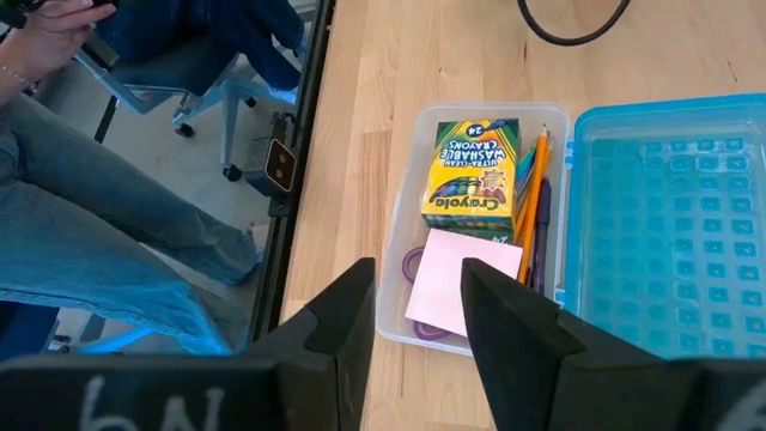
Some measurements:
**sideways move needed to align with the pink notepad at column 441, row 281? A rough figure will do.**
right by 4cm

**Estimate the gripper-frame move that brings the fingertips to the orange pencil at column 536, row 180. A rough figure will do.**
right by 12cm / down by 3cm / forward by 22cm

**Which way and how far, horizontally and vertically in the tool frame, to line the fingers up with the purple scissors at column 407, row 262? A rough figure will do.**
right by 1cm / down by 10cm

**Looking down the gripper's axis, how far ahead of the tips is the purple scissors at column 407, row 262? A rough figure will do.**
21cm

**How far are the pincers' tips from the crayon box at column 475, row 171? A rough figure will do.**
23cm

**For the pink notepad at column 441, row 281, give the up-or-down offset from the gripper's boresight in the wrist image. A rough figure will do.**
down by 10cm

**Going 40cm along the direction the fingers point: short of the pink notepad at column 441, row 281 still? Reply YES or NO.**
NO

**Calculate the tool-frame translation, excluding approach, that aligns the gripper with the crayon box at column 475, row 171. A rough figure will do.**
right by 7cm / down by 2cm

